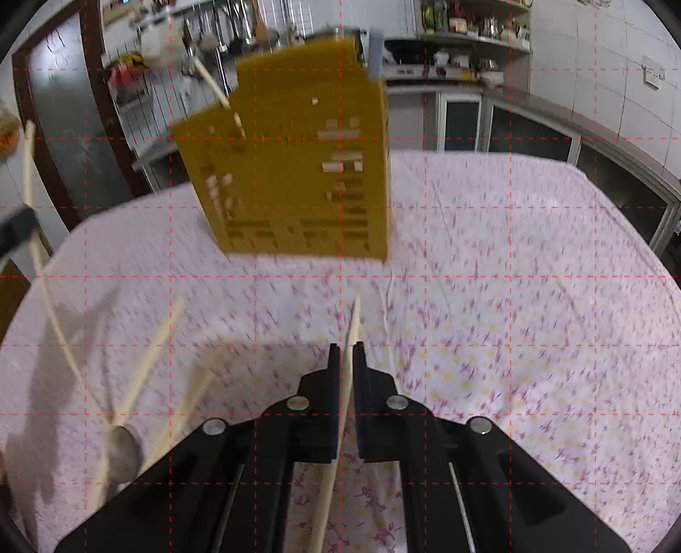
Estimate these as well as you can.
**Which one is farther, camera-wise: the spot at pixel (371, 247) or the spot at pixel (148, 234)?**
The spot at pixel (148, 234).

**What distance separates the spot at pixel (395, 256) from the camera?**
20.6 cm.

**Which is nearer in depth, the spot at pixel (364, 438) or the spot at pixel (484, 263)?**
The spot at pixel (364, 438).

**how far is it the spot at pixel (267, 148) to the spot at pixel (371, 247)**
10.2 cm.

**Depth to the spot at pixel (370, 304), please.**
17.7 cm.

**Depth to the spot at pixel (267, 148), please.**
15.7 cm.

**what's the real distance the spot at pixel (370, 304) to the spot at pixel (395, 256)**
5.1 cm.

